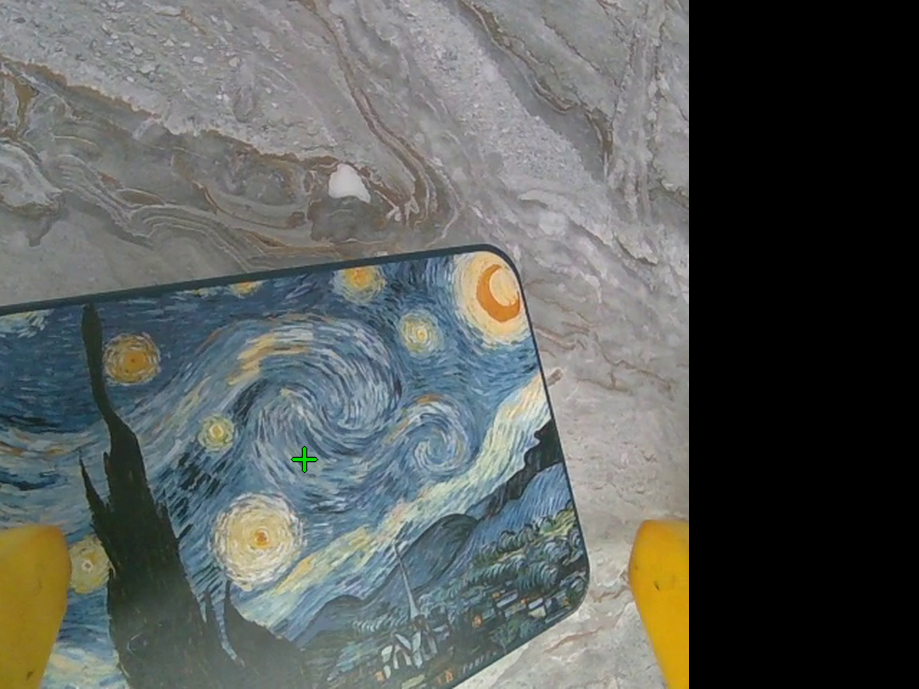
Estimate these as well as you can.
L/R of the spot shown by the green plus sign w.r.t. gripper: Left
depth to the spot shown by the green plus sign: 15.2 cm
